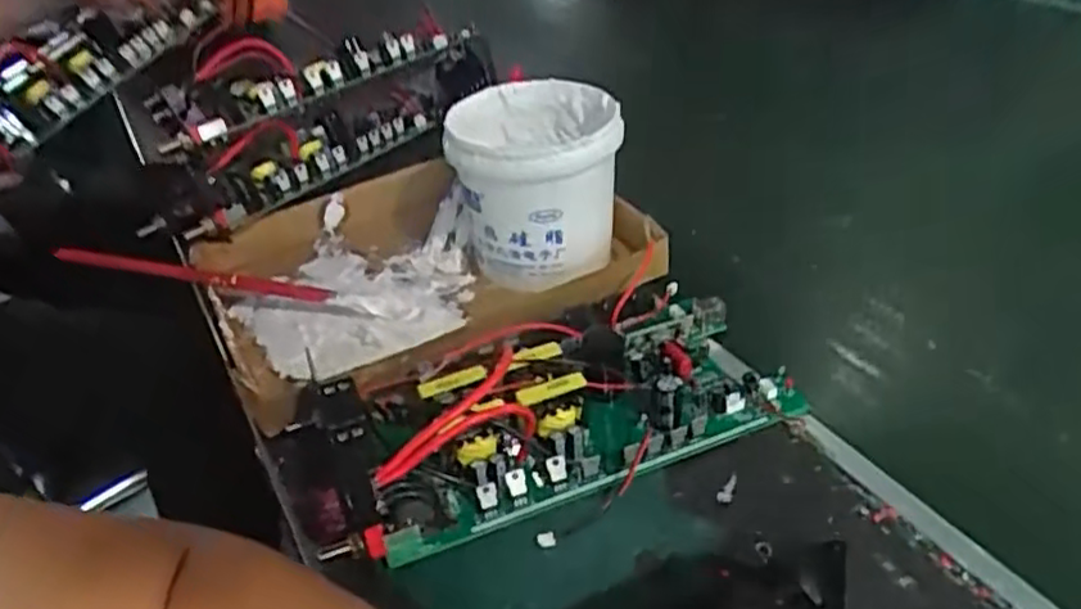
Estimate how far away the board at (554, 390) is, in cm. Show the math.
Edge pixels: (296, 519), (783, 370)
True size ~ 30.2 cm
Size in pixels = sqrt((783 - 296)**2 + (519 - 370)**2) = 509 px
Focal length ~ 810 px
Distance = focal length * true size / size in pixels = 810 * 30.2 / 509 = 48.1 cm
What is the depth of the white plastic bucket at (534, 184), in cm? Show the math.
Edge pixels: (533, 79), (533, 291)
True size ~ 16.0 cm
Size in pixels = 291 - 79 = 212 px
Distance = focal length * true size / size in pixels = 810 * 16.0 / 212 = 61.1 cm
